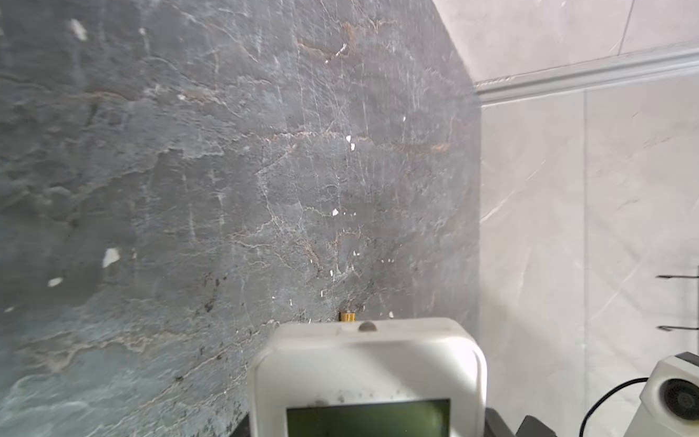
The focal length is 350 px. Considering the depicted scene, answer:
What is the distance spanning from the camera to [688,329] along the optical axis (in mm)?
526

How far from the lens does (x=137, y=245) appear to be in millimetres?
135

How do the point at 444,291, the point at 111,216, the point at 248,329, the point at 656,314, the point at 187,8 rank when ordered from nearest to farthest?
the point at 111,216
the point at 187,8
the point at 248,329
the point at 444,291
the point at 656,314

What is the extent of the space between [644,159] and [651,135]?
0.039 m

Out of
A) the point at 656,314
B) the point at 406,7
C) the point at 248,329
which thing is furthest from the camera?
the point at 656,314

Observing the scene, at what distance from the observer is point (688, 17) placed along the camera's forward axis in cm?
48.5

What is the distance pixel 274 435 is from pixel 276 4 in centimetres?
19.8

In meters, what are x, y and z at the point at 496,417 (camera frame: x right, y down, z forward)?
(0.036, 0.046, 0.082)

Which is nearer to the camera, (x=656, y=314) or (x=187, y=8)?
(x=187, y=8)

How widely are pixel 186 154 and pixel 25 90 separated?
0.051m

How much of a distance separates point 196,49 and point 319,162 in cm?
9.2

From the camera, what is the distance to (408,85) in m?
0.360

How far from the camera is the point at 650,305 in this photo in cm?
55.7

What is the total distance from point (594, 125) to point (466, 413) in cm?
72.2

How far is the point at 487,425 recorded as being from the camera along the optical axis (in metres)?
0.082

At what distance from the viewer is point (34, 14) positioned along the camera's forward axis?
113 millimetres

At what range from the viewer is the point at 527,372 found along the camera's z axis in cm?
64.4

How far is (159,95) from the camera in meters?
0.144

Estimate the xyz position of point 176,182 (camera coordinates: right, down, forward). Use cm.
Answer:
(-6.9, -1.3, 14.9)

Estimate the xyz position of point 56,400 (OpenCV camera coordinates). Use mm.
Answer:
(-90, 53, 113)

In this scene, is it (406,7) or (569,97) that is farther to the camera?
(569,97)

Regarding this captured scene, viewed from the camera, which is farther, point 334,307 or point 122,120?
point 334,307

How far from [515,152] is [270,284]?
25.35 inches
